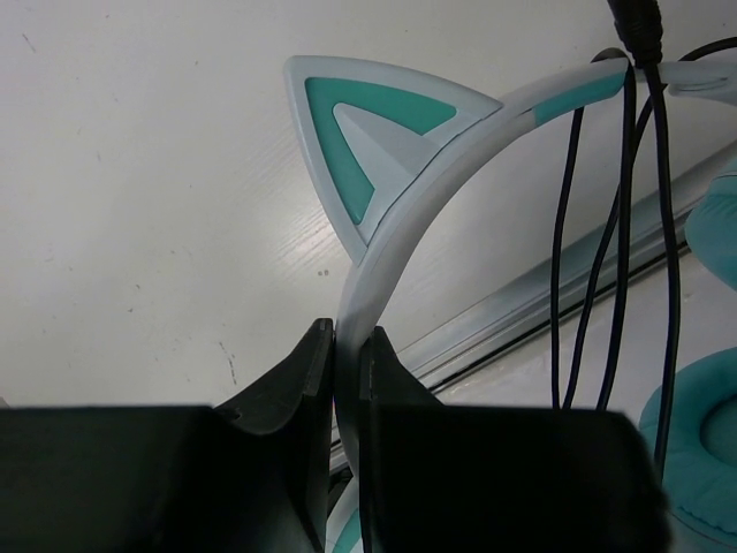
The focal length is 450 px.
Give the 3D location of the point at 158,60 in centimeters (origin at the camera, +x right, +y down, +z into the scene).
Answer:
(-15.6, -16.4, 33.3)

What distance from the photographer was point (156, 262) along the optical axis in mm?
380

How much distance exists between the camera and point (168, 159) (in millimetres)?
353

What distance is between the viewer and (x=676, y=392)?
0.173m

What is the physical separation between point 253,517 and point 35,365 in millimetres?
505

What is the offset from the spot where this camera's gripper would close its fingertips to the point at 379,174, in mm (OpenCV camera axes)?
(9, -43, -37)

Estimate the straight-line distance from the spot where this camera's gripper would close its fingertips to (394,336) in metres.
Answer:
0.199

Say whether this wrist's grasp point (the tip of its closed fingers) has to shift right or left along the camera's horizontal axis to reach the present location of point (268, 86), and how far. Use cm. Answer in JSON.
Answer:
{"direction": "left", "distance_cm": 6.4}

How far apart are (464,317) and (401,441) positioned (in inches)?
11.75

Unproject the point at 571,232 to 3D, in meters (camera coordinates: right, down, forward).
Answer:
(0.133, -0.032, 0.295)

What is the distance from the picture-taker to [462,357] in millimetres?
335

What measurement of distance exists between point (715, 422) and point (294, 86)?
0.588 feet

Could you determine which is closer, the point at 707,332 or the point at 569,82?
the point at 569,82

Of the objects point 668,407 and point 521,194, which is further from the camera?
point 521,194

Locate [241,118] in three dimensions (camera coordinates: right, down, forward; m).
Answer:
(-0.093, -0.119, 0.330)

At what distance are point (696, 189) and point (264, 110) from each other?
0.287 m

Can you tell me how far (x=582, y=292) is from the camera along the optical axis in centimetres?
30.2

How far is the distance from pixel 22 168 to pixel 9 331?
0.547 feet

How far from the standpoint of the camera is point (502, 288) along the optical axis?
316 mm

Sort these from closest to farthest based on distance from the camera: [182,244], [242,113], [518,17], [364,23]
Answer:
1. [518,17]
2. [364,23]
3. [242,113]
4. [182,244]

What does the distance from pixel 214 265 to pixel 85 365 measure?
18.5cm

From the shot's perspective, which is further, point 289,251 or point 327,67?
point 289,251

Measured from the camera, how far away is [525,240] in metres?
0.303

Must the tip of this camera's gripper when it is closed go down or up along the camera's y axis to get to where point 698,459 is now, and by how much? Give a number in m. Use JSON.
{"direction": "down", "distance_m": 0.044}

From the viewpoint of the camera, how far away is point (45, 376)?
0.447 metres

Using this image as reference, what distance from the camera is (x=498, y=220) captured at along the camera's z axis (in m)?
0.304

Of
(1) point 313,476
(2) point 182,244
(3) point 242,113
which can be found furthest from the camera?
(2) point 182,244
